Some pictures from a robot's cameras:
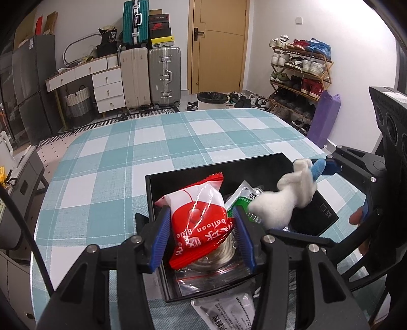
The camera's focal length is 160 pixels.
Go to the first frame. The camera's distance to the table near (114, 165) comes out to 277 millimetres.
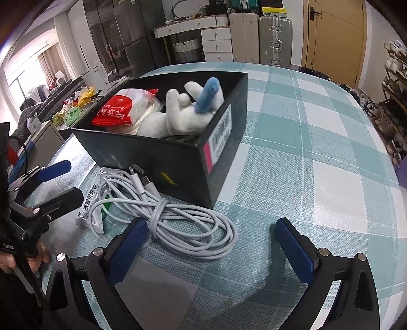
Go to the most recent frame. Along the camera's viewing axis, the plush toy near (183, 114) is 122 millimetres out.
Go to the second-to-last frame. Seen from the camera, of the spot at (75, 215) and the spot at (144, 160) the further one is the spot at (144, 160).
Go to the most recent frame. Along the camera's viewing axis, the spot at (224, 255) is 109 millimetres out.
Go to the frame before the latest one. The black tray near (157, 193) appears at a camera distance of 165 millimetres.
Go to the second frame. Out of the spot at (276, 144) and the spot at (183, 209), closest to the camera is the spot at (183, 209).
